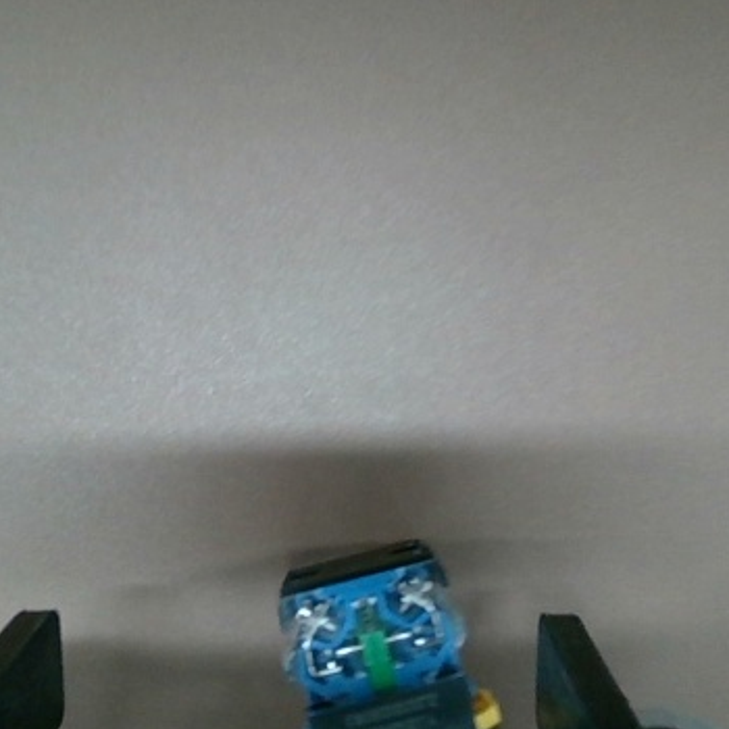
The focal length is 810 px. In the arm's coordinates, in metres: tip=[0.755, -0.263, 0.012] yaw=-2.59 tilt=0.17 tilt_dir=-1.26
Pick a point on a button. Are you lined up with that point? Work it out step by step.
Button: pixel (371, 661)
Where the gripper would land: (301, 630)
Error right in the image ≈ 0.014 m
Error up in the image ≈ -0.006 m
Image right, in the arm's axes = (cos(yaw), sin(yaw)) = (cos(-2.59), sin(-2.59)) = (-0.852, -0.524)
Image up, in the arm's axes = (-sin(yaw), cos(yaw)) = (0.524, -0.852)
Move = error right × image right + error up × image up = 0.014 × (-0.852, -0.524) + (-0.006) × (0.524, -0.852) = (-0.015, -0.002) m
Goal = tip + move = (0.755, -0.263) + (-0.015, -0.002) = (0.740, -0.265) m
Length of the move = √((-0.015)² + (-0.002)²) = 0.015 m
Lined up (within 0.02 m)? 0.015 < 0.02, so yes
